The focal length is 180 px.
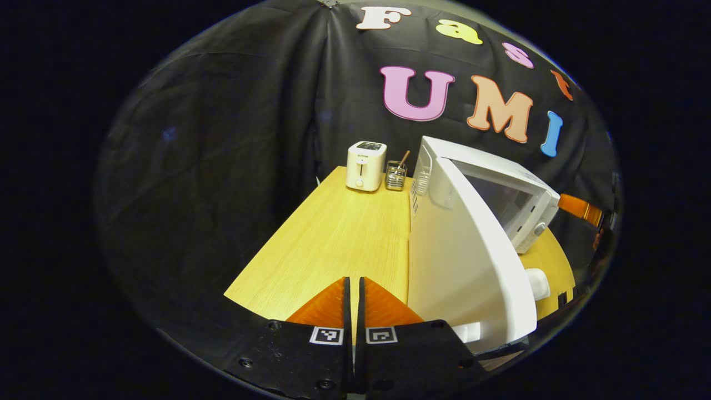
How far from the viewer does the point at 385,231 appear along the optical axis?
1.511ft

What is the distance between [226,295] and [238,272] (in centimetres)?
35.1

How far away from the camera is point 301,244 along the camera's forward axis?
0.395m

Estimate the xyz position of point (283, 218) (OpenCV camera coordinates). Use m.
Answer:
(-0.330, 0.077, 0.765)

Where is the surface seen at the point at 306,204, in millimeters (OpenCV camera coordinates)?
(-152, 1, 540)

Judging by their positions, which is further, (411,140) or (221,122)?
(411,140)

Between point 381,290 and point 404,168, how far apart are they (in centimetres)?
64.9

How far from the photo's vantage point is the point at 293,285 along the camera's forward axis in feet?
0.971

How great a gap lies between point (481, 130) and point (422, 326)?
2.789ft

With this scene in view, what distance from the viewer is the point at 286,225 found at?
44.2 cm

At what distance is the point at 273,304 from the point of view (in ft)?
0.825

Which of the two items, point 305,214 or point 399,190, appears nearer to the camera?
point 305,214

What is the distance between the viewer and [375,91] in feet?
2.193

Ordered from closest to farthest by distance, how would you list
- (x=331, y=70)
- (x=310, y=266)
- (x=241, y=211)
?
(x=310, y=266) → (x=241, y=211) → (x=331, y=70)

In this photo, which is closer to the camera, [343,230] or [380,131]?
[343,230]

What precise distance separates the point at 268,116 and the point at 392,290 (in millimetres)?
707

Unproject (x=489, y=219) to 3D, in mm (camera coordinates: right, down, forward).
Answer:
(128, 17, 134)

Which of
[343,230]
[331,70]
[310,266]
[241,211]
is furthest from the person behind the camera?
[331,70]

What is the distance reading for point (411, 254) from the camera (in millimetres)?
368

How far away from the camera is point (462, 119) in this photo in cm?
58.0

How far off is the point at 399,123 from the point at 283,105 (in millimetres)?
521

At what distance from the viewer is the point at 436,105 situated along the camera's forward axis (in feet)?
1.959

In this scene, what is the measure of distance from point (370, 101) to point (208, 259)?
96.7cm
